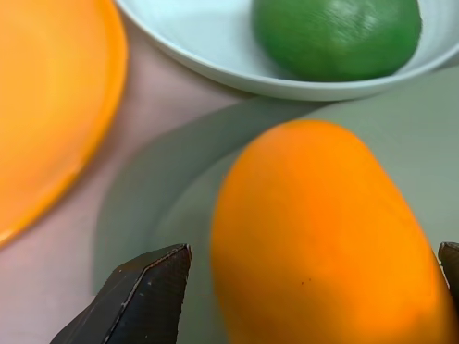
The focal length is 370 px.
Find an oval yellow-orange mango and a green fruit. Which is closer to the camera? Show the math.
Oval yellow-orange mango: pixel (341, 319), depth: about 7.4 cm
Green fruit: pixel (323, 41), depth: about 14.1 cm
Depths: 7.4 < 14.1
Closer to the camera: oval yellow-orange mango
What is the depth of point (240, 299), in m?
0.086
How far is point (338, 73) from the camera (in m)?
0.149
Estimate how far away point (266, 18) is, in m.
0.145
